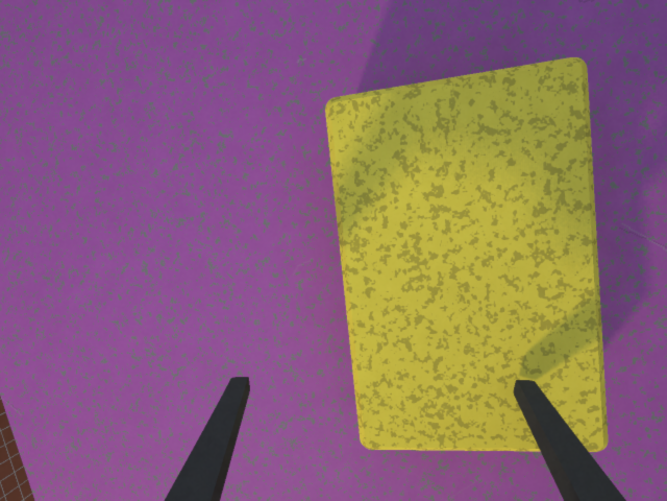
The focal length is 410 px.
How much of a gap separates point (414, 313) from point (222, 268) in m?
0.087

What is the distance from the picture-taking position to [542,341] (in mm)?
118

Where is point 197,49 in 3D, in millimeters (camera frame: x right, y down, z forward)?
(-54, -80, 166)

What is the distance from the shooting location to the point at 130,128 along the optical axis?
175 millimetres

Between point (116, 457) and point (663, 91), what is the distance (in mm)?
263

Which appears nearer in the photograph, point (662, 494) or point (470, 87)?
point (470, 87)

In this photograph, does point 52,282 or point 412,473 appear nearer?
point 412,473

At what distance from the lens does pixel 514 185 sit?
11.5 cm

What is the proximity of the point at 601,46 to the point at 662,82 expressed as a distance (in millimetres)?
23

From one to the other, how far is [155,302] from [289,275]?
0.205 feet

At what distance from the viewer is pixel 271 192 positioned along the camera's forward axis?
165 millimetres

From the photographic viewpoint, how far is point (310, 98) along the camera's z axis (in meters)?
0.159

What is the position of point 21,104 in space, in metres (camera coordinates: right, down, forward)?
(-0.139, -0.065, 0.184)

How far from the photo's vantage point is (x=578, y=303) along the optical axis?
0.115 meters

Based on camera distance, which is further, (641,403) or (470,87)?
(641,403)

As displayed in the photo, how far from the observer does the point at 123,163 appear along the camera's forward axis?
0.581 feet

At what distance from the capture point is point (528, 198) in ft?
0.377
